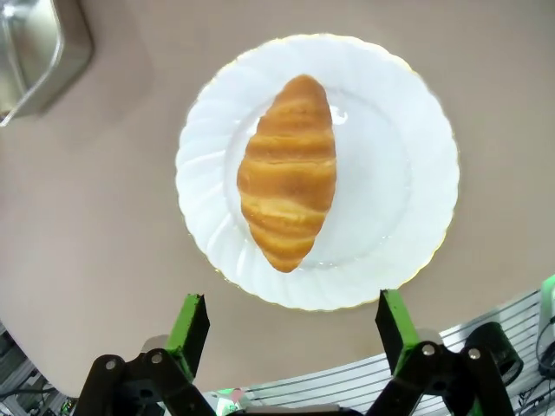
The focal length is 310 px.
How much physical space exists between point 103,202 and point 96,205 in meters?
0.011

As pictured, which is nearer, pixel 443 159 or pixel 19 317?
pixel 443 159

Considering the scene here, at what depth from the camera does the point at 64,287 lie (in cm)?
32.2

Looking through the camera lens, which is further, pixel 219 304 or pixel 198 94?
pixel 219 304

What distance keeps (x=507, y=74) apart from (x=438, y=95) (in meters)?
0.073

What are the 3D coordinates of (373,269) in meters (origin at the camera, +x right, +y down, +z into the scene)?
(0.080, 0.045, 0.251)

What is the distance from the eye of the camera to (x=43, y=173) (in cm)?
27.0

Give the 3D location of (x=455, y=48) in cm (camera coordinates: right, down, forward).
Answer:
(13.8, -12.9, 19.1)

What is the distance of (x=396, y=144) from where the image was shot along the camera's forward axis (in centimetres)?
21.7

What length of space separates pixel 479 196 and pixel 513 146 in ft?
0.181

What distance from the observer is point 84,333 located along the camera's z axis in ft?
1.141

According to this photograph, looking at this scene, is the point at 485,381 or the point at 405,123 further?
the point at 405,123

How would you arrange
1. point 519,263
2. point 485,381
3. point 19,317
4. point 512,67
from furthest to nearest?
point 19,317 → point 519,263 → point 512,67 → point 485,381

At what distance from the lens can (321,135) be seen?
0.197 metres

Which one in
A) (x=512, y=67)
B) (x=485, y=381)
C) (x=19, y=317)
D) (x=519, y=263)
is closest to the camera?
(x=485, y=381)

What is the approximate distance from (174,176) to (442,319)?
29.0cm

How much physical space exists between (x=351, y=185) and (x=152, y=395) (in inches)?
7.66

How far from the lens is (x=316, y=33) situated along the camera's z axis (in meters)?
0.203

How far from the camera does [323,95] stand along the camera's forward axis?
19.8 cm

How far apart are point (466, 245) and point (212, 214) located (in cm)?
22.4

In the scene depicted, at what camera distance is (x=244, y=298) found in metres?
0.289

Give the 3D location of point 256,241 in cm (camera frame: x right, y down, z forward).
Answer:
(-1.6, 2.0, 23.3)

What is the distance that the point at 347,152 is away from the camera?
0.225 metres
